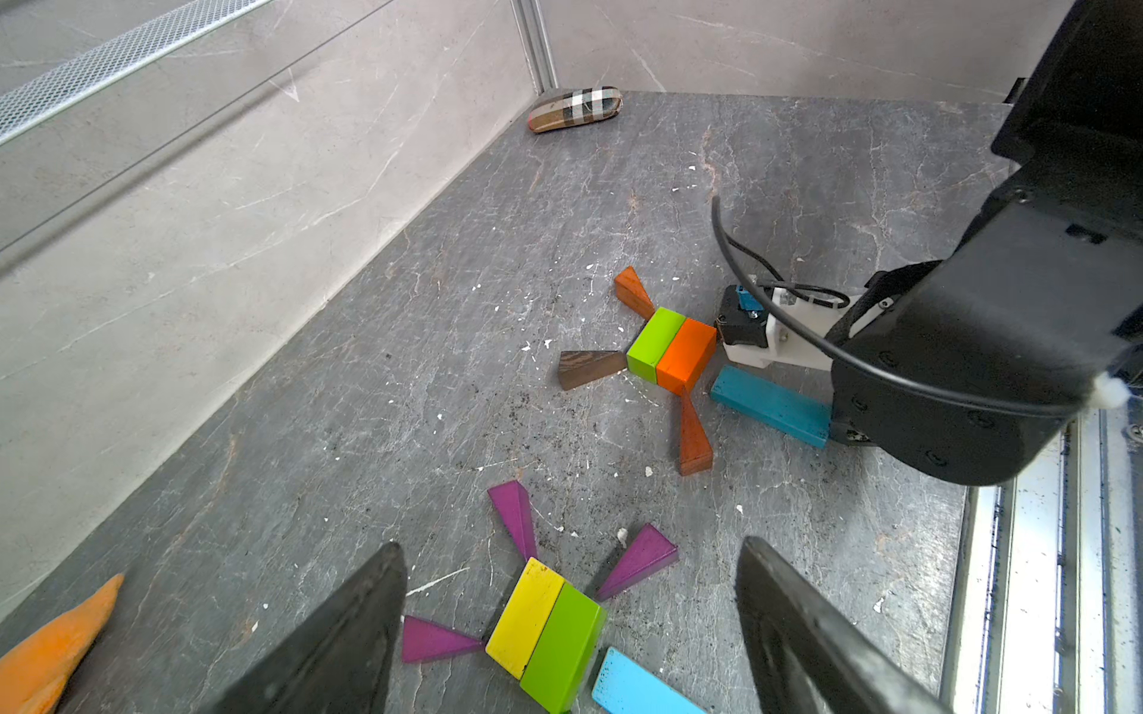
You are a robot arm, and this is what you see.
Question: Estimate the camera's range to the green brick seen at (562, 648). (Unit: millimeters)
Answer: 252mm

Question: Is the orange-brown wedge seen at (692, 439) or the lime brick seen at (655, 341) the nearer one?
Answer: The orange-brown wedge

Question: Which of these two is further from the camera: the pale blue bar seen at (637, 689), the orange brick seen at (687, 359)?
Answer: The orange brick

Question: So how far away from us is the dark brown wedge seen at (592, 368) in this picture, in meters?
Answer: 0.378m

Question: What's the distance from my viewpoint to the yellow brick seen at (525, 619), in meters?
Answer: 0.266m

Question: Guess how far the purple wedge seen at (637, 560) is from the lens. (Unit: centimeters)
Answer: 27.0cm

